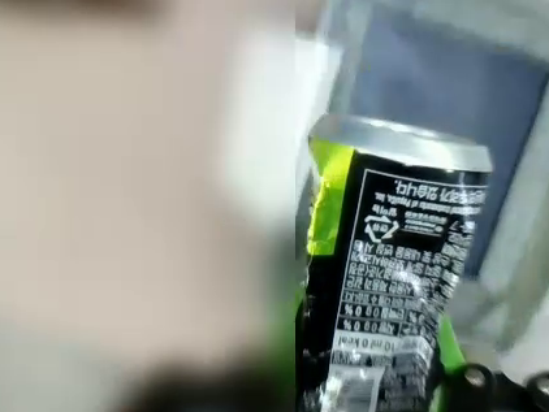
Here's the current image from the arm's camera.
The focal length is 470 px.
Question: Give me the range from the camera to the dark can located at 400,263. Measure in millimeters.
Answer: 105mm

Question: What's the camera's distance to point 68,308 (millimeters)?
Answer: 379mm

Question: Give me the range from the camera to point 24,138. Measure in millimeters.
Answer: 329mm

Question: how far is the dark can located at 400,263 from point 230,52 in real life
Measure in millimeters.
Answer: 252mm

Question: Point 128,139 is how far from the camera (millimeters)?
Answer: 333mm

Question: Tell me if point 230,52 is nearer to the camera than 500mm.
Answer: yep

Question: Which of point 98,46 and point 390,377 is the camera farther from?
Answer: point 98,46

